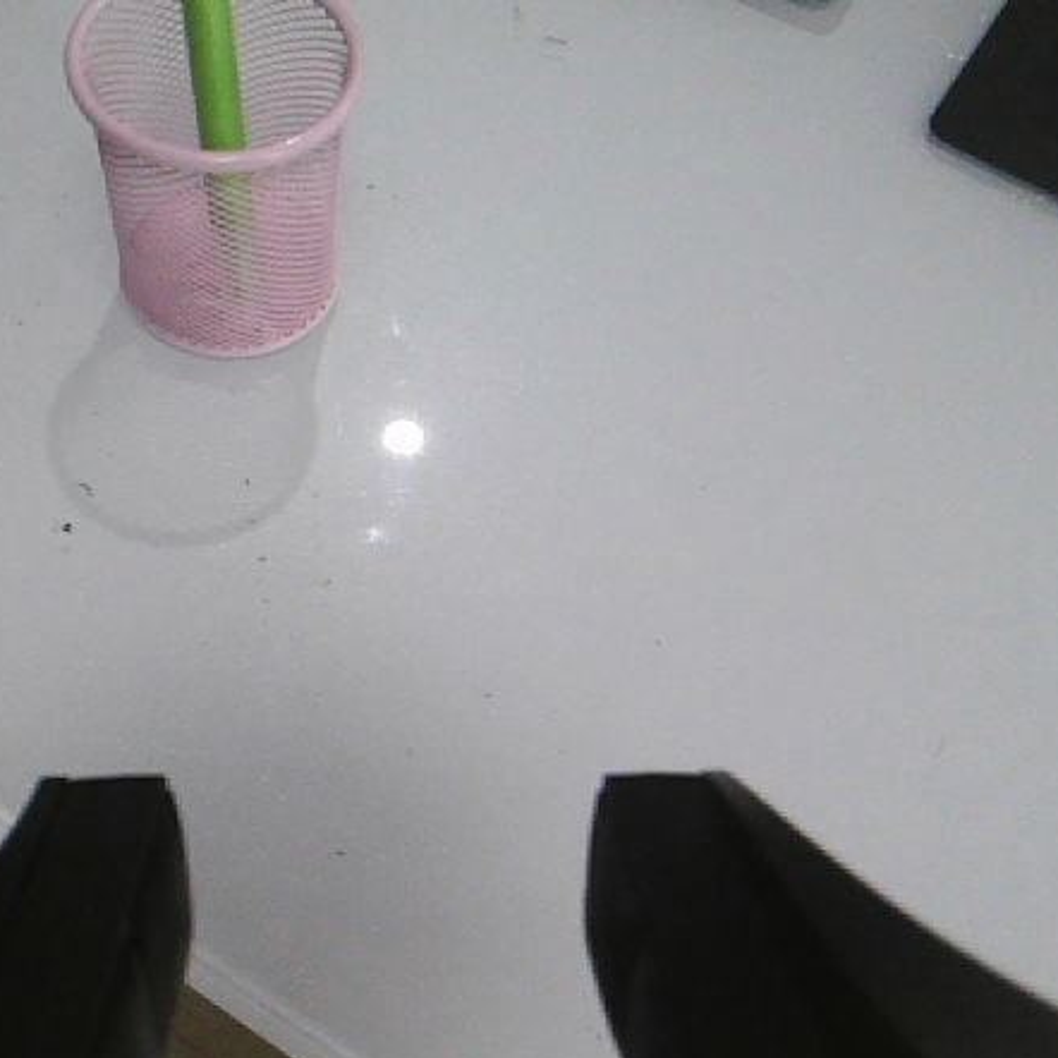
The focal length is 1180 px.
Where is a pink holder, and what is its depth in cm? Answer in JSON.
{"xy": [226, 233], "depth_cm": 36.7}
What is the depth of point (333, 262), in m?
0.423
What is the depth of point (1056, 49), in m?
0.528
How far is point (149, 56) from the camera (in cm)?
38.6
